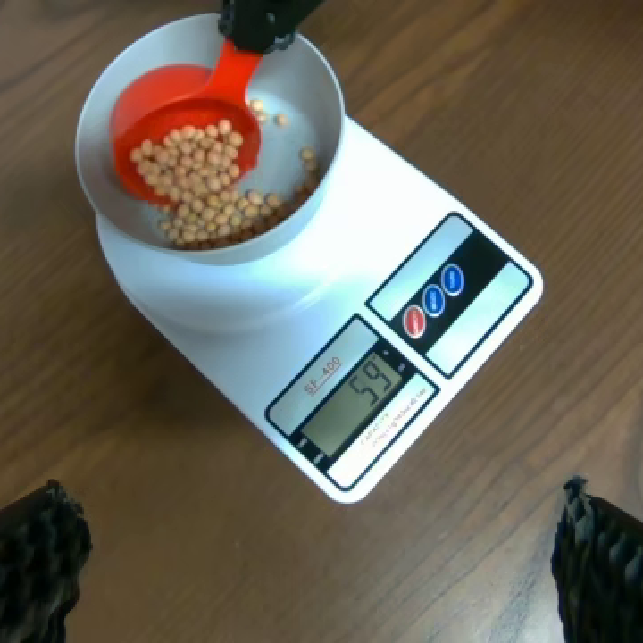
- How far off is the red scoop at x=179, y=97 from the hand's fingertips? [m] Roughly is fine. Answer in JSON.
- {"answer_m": 0.20}
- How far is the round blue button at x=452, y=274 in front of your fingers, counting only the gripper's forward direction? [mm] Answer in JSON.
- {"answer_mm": 202}
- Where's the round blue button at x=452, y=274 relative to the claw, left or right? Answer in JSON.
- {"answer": "right"}
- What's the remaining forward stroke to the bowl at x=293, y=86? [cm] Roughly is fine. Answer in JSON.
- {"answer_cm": 23}
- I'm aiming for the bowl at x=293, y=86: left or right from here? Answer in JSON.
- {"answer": "left"}
